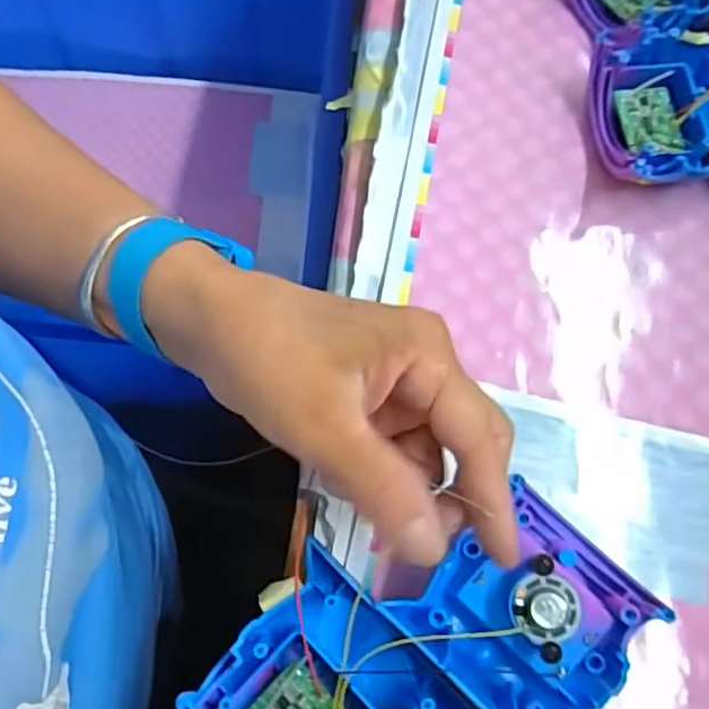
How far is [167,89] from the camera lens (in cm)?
83.6

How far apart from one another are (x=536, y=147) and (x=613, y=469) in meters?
0.180

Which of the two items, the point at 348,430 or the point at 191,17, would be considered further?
the point at 191,17

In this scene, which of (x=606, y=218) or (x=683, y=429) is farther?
(x=606, y=218)

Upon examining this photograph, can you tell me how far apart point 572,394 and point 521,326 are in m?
0.042

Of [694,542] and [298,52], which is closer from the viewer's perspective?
[694,542]

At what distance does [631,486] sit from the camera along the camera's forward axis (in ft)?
1.023

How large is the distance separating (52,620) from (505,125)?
0.331 meters

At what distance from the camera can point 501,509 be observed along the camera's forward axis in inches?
9.45

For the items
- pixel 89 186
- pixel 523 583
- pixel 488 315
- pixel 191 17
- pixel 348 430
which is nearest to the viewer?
pixel 348 430

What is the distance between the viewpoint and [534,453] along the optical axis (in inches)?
12.38

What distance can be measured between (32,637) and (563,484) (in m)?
0.231

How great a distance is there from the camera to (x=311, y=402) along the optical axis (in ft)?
0.718

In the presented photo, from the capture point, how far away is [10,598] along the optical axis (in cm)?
21.7

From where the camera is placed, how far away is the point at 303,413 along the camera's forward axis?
0.219m

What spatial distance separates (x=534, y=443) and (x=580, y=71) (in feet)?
0.743

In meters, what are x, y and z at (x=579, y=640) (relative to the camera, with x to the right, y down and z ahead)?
(0.090, 0.115, 0.265)

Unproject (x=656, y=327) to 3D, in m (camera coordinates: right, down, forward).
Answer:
(0.154, -0.013, 0.338)

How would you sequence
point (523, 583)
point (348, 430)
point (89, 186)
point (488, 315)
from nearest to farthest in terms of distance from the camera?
1. point (348, 430)
2. point (523, 583)
3. point (89, 186)
4. point (488, 315)

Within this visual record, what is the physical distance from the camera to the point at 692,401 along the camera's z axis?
326 millimetres

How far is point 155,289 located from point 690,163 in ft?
0.871

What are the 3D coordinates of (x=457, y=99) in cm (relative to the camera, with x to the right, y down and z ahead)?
(5.8, -14.3, 37.2)

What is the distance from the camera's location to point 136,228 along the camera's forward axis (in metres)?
0.270
